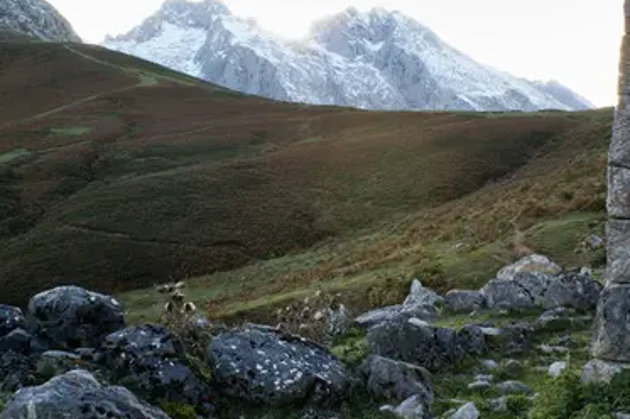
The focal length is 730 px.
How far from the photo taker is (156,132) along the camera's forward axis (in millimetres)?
77545

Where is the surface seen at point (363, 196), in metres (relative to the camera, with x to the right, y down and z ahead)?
(3.57, -0.92, 52.48)

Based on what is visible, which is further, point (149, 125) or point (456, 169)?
point (149, 125)

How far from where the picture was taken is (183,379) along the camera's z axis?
11319mm

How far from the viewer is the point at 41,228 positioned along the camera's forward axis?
1878 inches

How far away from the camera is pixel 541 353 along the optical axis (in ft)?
47.6

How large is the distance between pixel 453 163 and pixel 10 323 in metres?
47.4

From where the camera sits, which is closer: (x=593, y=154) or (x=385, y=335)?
(x=385, y=335)

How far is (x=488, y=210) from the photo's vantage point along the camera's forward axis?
36137mm

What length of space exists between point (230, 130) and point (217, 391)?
6573 centimetres

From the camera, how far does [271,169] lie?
58.5 metres

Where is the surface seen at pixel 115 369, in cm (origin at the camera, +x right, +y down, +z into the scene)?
(-302, 243, 1149)

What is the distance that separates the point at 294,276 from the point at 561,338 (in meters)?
20.0

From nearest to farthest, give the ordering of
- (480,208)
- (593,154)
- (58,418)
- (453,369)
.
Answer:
(58,418) < (453,369) < (480,208) < (593,154)

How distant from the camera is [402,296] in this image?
2386cm

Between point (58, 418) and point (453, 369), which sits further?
point (453, 369)

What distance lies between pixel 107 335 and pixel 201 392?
2153 mm

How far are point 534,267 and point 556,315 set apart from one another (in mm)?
5266

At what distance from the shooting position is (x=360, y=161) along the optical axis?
60481 mm

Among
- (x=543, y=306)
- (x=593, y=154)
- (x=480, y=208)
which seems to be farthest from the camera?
(x=593, y=154)

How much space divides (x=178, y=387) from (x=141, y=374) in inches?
23.7

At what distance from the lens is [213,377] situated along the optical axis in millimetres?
11772

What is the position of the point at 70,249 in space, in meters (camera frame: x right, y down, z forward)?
(-14.09, 2.28, 43.71)
